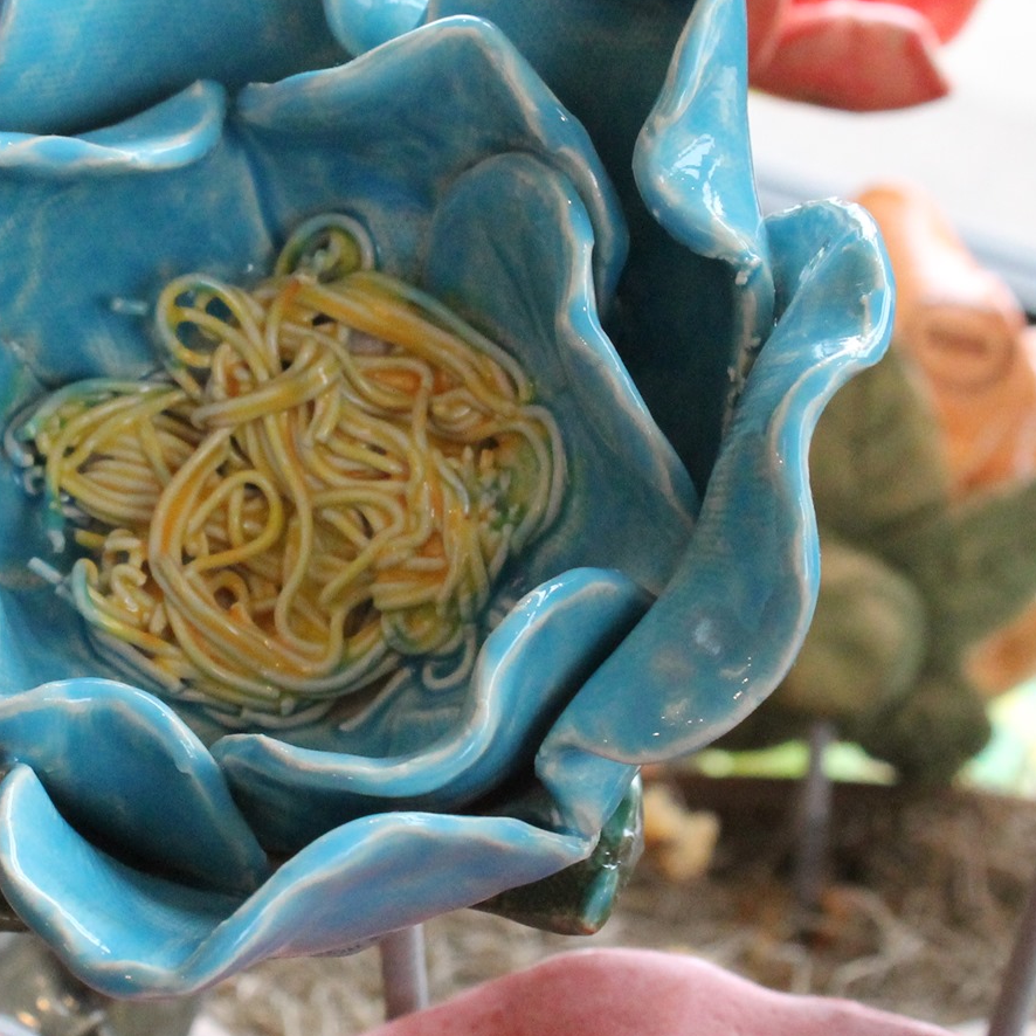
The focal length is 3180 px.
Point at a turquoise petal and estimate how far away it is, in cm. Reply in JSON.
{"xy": [649, 135], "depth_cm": 36.7}
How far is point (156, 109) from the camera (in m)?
0.415
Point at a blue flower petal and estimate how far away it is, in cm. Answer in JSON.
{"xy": [270, 919], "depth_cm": 34.4}
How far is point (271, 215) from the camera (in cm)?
43.0
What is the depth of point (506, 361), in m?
0.414
